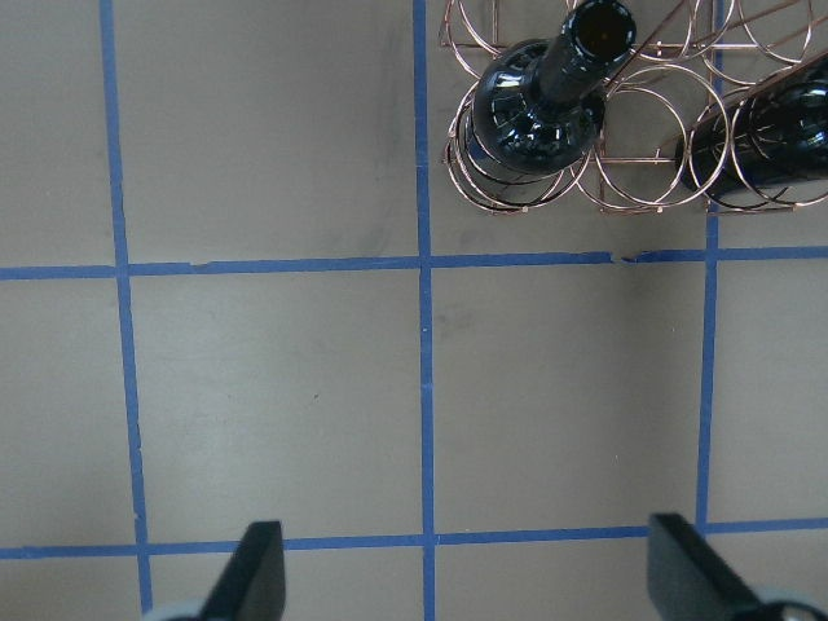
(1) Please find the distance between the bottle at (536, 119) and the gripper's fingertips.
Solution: I estimate 8.4 inches.
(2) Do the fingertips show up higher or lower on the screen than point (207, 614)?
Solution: In the image, the fingertips appear higher than point (207, 614).
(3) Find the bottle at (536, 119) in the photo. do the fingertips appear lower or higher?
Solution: The fingertips are lower in the photo.
